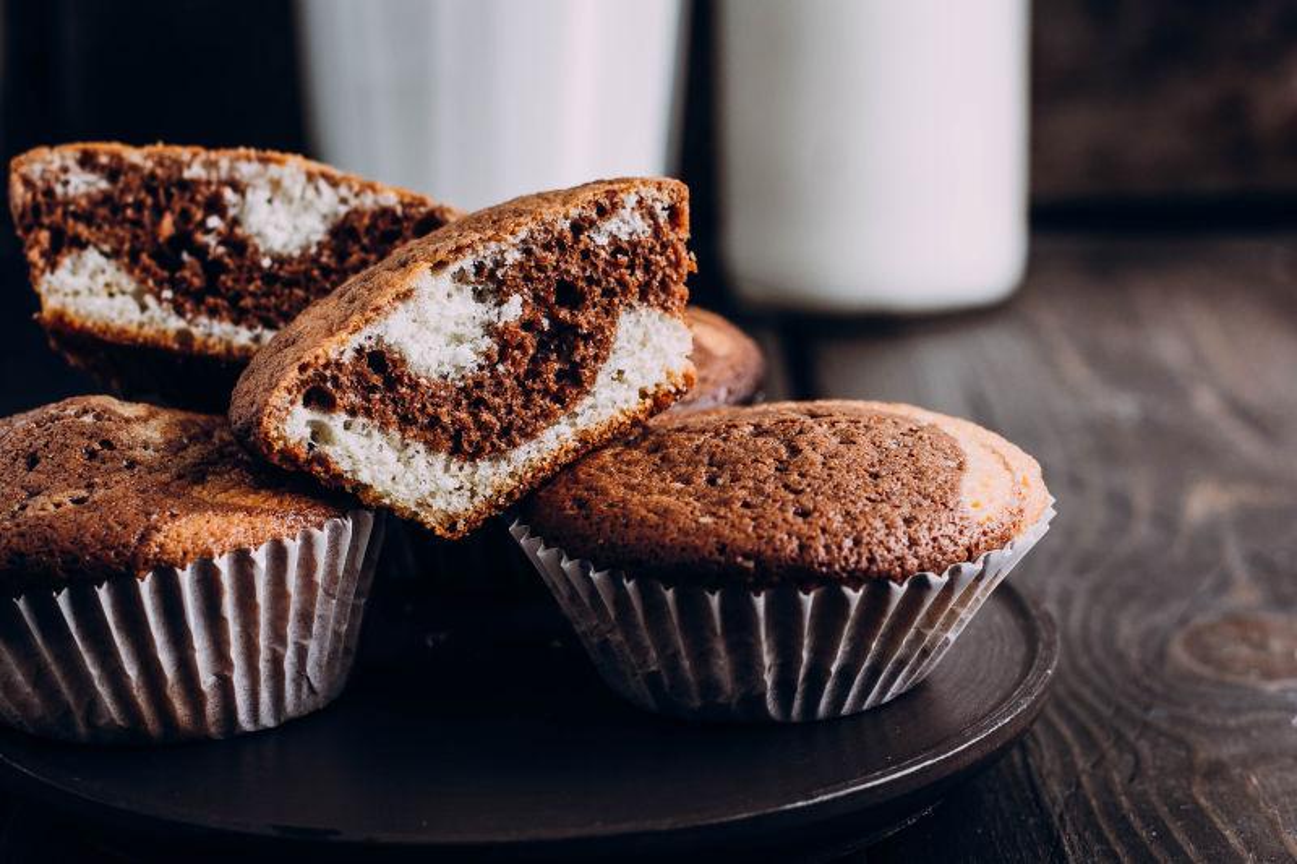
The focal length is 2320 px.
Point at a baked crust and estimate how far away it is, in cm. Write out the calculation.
Position in the image: (793, 498)
Endpoints: (521, 513), (1041, 483)
Apparent size = sqrt((1041 - 521)^2 + (513 - 483)^2) = 521 px
Physical size: about 6.9 cm
Distance = focal length * physical size / apparent size = 2320 * 6.9 / 521 = 30.7 cm
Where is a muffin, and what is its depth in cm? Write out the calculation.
Position in the image: (780, 551)
Endpoints: (547, 581), (1048, 517)
Apparent size = sqrt((1048 - 547)^2 + (581 - 517)^2) = 505 px
Physical size: about 6.7 cm
Distance = focal length * physical size / apparent size = 2320 * 6.7 / 505 = 30.8 cm
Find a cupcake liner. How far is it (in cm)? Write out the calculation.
Position in the image: (767, 636)
Endpoints: (582, 641), (971, 616)
Apparent size = sqrt((971 - 582)^2 + (641 - 616)^2) = 390 px
Physical size: about 5.1 cm
Distance = focal length * physical size / apparent size = 2320 * 5.1 / 390 = 30.3 cm
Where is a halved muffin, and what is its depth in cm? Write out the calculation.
Position in the image: (483, 354)
Endpoints: (263, 454), (691, 256)
Apparent size = sqrt((691 - 263)^2 + (454 - 256)^2) = 472 px
Physical size: about 6.5 cm
Distance = focal length * physical size / apparent size = 2320 * 6.5 / 472 = 31.9 cm
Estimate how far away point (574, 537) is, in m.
0.308
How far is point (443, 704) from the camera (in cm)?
31.4
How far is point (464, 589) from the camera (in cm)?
35.5
